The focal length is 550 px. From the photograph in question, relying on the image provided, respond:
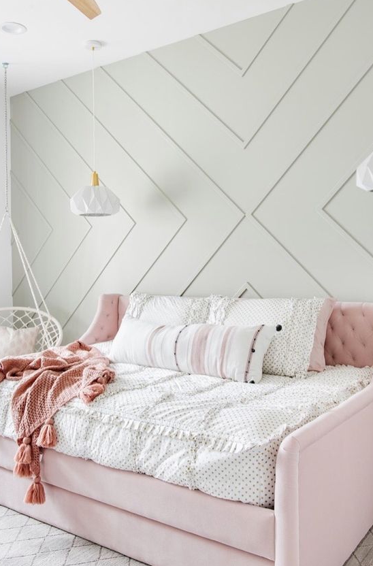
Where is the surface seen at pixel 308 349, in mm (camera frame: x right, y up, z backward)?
(616, -334, -2766)

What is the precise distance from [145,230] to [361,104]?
163 cm

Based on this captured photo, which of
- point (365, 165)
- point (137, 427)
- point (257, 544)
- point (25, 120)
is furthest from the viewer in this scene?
point (25, 120)

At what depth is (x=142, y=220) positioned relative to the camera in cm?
383

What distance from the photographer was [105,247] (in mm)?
4065

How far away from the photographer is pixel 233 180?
3381 mm

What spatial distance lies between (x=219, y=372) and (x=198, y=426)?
78 cm

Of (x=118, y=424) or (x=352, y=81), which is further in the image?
(x=352, y=81)

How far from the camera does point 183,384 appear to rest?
8.53 ft

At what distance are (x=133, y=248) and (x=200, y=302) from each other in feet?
2.75

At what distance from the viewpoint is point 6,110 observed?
4.57 metres

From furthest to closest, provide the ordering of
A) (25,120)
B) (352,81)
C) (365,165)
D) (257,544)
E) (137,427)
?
(25,120) → (352,81) → (365,165) → (137,427) → (257,544)

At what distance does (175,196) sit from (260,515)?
2.35 metres

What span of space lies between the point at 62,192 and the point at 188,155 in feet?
4.05

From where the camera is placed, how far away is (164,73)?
3.67m

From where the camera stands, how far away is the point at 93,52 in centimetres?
373

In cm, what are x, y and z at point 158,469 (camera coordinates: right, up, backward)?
(-10, -68, -199)

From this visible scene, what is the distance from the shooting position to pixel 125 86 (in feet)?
12.7

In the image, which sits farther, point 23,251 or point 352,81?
point 23,251

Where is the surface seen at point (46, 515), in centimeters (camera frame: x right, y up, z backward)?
(-61, -102, -239)

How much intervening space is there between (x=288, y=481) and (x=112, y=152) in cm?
291

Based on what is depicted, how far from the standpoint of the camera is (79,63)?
3.93 m
